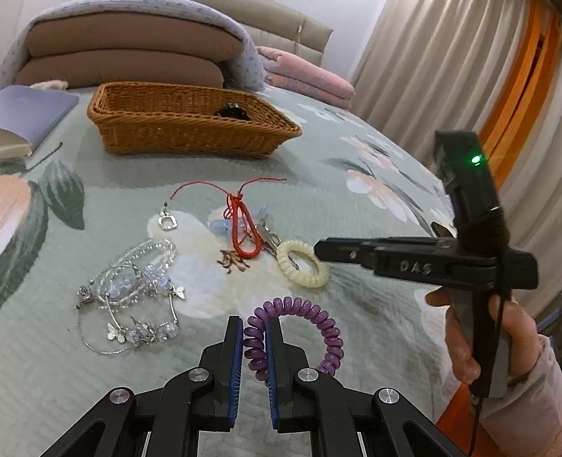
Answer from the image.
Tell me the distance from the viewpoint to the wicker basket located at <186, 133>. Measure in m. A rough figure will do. 0.28 m
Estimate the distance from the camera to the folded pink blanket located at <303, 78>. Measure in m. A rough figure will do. 1.34 m
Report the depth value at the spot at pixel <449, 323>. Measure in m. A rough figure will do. 0.17 m
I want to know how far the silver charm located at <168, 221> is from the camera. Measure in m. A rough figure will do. 0.21 m
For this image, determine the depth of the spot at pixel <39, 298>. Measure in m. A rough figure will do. 0.11 m
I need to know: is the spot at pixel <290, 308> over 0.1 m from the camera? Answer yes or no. yes
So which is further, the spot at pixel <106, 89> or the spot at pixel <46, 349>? the spot at pixel <106, 89>
